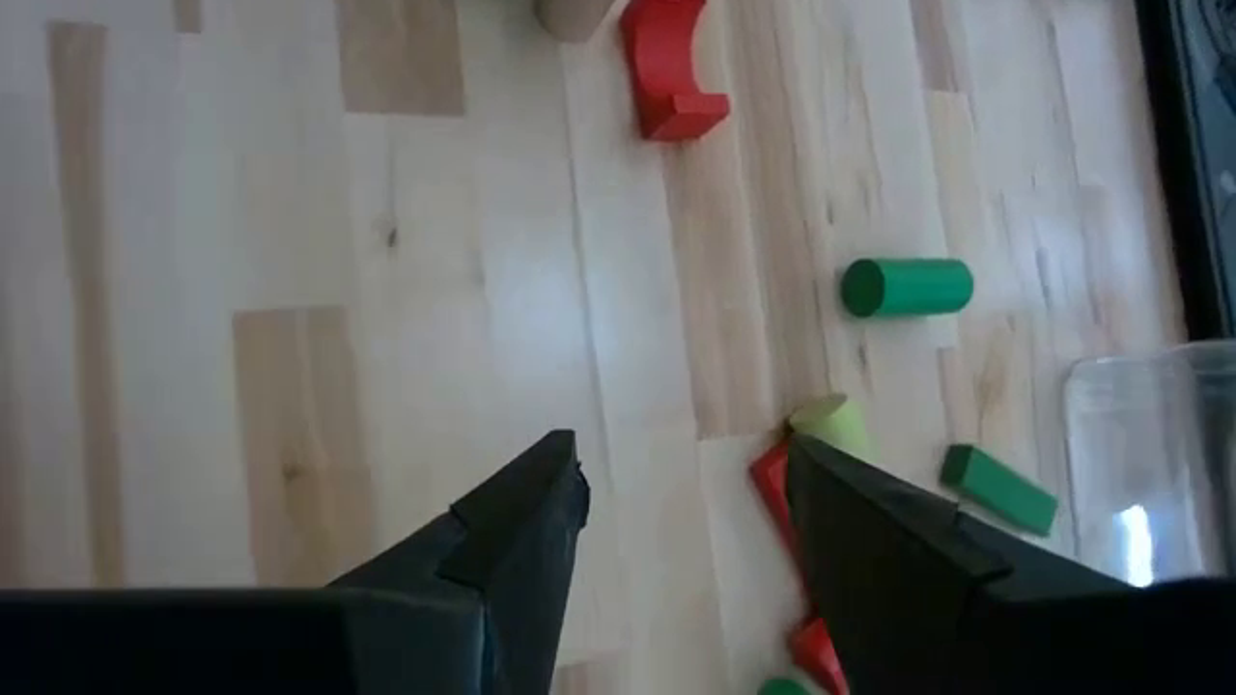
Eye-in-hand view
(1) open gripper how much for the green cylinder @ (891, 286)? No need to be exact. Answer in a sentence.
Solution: Side to side, the width of the green cylinder @ (891, 286) is about 1 in.
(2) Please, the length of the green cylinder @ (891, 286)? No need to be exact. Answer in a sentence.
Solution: The estimate for the length of the green cylinder @ (891, 286) is 3 in.
